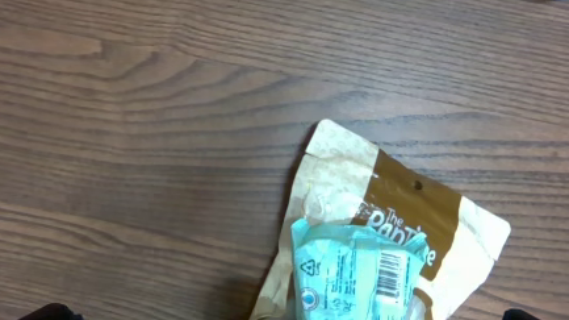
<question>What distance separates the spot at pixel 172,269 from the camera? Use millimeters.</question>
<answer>294 mm</answer>
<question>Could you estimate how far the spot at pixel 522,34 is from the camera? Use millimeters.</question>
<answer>302 mm</answer>
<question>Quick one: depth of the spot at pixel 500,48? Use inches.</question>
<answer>11.9 in</answer>
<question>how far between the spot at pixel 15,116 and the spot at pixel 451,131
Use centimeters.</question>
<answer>30.6 cm</answer>
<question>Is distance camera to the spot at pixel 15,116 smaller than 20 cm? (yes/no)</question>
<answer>no</answer>
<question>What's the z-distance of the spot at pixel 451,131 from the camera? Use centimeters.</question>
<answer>29.9 cm</answer>
